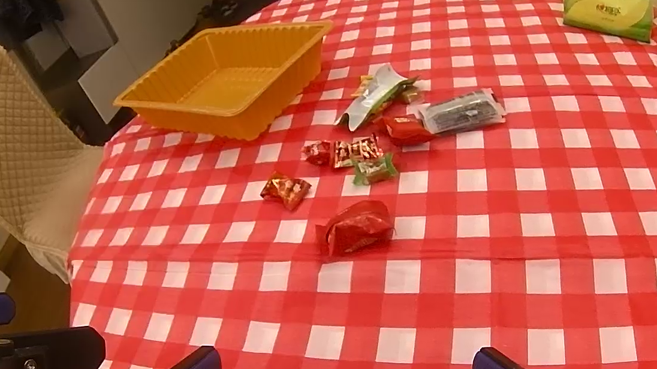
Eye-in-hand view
Say the orange tray @ (229, 81) is blown leftward. Does it drift toward the edge or the middle of the image?
(A) the middle
(B) the edge
Answer:
B
To make the centring error on the orange tray @ (229, 81) worse, should the camera be rotated left or right?
(A) right
(B) left
Answer:
A
